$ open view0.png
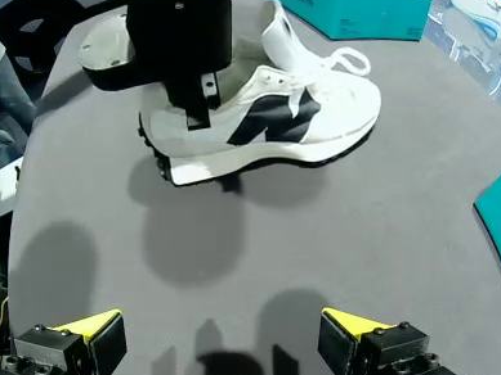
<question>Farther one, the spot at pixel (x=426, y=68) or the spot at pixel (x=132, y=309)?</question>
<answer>That would be the spot at pixel (x=426, y=68).</answer>
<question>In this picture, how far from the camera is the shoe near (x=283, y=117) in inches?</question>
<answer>About 10.2 inches from the camera.</answer>
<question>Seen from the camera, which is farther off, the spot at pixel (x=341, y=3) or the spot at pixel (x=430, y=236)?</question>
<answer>It would be the spot at pixel (x=341, y=3).</answer>
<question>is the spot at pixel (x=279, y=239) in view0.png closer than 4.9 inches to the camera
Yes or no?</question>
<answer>no</answer>
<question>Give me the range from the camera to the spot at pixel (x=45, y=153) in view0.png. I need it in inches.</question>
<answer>It's about 13.6 inches away.</answer>
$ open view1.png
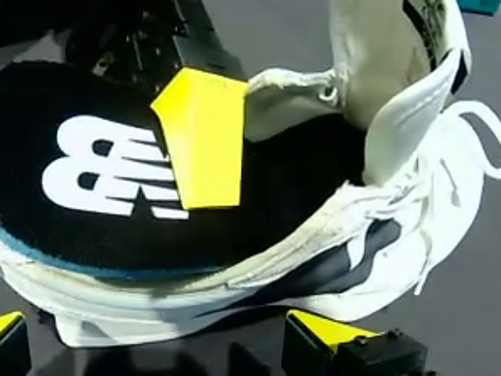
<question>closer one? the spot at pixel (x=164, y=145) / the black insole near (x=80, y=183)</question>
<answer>The black insole near (x=80, y=183) is closest.</answer>
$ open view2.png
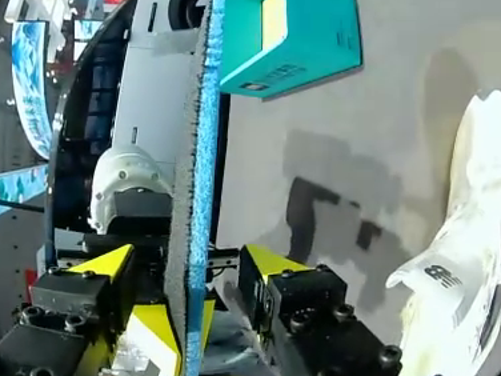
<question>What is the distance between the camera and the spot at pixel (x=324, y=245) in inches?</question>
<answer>About 18.1 inches.</answer>
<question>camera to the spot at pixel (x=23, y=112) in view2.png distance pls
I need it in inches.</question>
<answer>176.7 inches from the camera.</answer>
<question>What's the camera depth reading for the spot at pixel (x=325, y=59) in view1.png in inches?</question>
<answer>Close to 11.8 inches.</answer>
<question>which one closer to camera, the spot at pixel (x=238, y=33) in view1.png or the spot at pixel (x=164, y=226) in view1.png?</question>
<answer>The spot at pixel (x=164, y=226) in view1.png is closest.</answer>
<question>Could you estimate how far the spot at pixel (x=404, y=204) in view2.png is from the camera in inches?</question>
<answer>Somewhere near 12.4 inches.</answer>
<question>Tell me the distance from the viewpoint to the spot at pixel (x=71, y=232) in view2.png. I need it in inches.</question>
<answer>Approximately 88.2 inches.</answer>
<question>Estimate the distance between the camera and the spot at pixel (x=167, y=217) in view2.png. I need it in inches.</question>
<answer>Maybe 8.1 inches.</answer>
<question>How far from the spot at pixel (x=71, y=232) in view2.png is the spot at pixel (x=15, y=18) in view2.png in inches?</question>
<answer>The distance is about 220.5 inches.</answer>
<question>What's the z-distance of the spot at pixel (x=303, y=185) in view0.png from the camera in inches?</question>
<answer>Maybe 11.6 inches.</answer>
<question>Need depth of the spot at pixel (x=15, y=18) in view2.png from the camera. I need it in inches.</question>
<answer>It's about 147.8 inches away.</answer>
